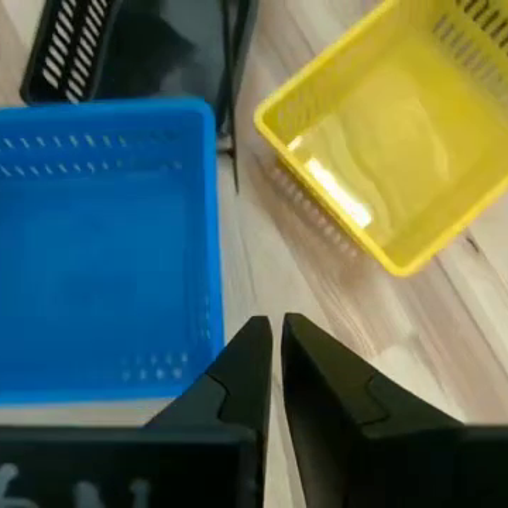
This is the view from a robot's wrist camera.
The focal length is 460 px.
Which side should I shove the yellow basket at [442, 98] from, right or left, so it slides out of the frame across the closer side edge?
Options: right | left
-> left
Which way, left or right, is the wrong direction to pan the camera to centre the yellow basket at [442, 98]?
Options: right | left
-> left
